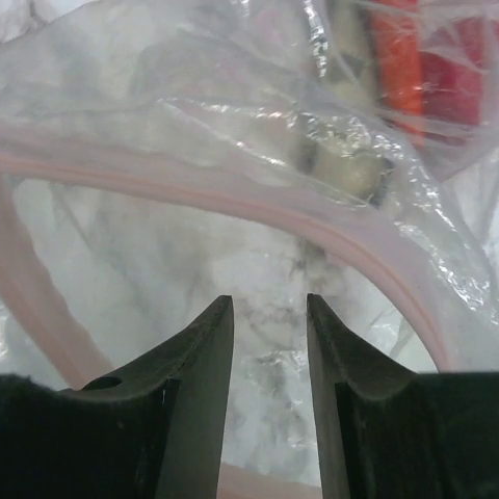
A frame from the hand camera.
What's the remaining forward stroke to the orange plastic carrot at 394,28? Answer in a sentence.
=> The axial distance from the jaws to the orange plastic carrot at 394,28 is 8.3 in.
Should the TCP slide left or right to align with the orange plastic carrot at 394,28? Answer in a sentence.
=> Aligning the TCP with the orange plastic carrot at 394,28 requires a shift to the right.
